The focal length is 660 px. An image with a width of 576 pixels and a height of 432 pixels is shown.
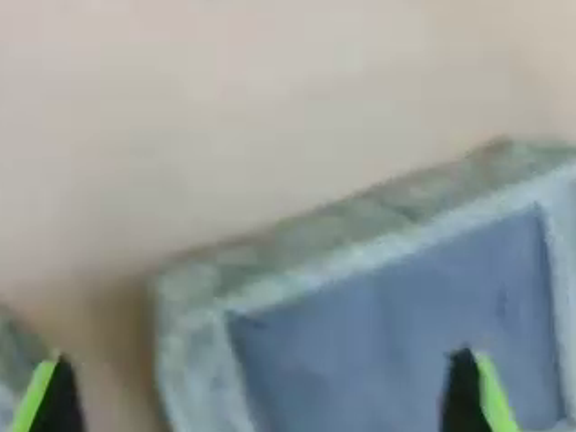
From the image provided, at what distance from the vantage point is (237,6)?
1.108 ft

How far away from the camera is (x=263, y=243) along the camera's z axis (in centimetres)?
34.1

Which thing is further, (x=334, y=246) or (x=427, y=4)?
(x=427, y=4)

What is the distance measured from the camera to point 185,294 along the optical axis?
28.5 cm

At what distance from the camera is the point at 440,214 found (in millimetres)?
296

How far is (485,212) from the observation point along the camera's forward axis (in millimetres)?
295

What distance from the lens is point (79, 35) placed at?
12.37 inches

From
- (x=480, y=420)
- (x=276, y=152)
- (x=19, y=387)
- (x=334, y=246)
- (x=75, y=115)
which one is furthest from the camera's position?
(x=276, y=152)

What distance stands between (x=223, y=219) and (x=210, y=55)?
8.6 centimetres

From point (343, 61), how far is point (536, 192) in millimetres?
127

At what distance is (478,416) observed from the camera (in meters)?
0.120

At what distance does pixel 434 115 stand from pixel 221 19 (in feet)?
0.441

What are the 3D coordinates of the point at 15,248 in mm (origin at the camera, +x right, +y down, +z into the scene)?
(-136, 17, 313)

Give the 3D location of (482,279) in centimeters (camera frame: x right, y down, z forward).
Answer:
(11.7, 3.8, 38.5)

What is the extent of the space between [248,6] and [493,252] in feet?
0.661

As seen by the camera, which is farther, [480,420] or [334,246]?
[334,246]

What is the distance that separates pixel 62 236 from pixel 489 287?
0.810ft

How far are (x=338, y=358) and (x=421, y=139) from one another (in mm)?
132

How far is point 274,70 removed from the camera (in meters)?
0.346

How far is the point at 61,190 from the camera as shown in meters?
0.317

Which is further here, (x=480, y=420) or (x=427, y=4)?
(x=427, y=4)

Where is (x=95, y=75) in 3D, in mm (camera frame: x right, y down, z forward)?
(-96, -71, 318)

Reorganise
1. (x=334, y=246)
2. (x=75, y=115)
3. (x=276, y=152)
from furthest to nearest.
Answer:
(x=276, y=152) > (x=75, y=115) > (x=334, y=246)
